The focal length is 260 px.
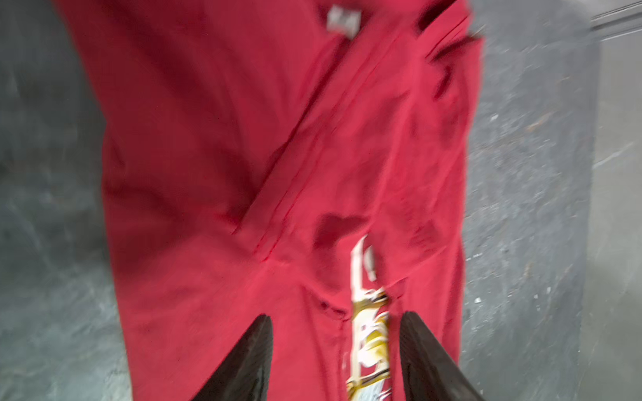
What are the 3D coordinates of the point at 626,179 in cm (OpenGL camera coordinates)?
(55.3, 3.4, -43.6)

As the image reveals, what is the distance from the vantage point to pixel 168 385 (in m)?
0.126

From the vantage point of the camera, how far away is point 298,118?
133mm

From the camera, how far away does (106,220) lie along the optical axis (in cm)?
10.8

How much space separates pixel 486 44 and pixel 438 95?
4.14 inches

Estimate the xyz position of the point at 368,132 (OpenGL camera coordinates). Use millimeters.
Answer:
(28, 37, -146)

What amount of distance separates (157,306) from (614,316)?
2.436ft

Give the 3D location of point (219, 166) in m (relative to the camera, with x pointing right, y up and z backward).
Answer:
(-0.047, 0.015, -0.125)

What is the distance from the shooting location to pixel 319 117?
13.5 cm

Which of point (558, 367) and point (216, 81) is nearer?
point (216, 81)

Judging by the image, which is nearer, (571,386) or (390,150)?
(390,150)

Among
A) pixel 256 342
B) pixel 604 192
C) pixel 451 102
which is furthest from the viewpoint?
pixel 604 192

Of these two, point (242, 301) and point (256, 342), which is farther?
point (242, 301)

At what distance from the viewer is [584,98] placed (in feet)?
1.299

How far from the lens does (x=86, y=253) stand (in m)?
0.107

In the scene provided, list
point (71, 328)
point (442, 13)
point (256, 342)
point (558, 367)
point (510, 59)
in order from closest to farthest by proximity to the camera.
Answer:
point (256, 342) < point (71, 328) < point (442, 13) < point (510, 59) < point (558, 367)

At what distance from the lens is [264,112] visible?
12.6 cm

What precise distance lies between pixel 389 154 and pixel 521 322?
0.333 metres

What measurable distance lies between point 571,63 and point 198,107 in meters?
0.512

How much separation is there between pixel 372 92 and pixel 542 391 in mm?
517

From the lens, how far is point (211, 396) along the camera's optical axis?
0.067 metres

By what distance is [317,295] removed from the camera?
0.157 meters

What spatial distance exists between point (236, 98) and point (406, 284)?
0.164 metres
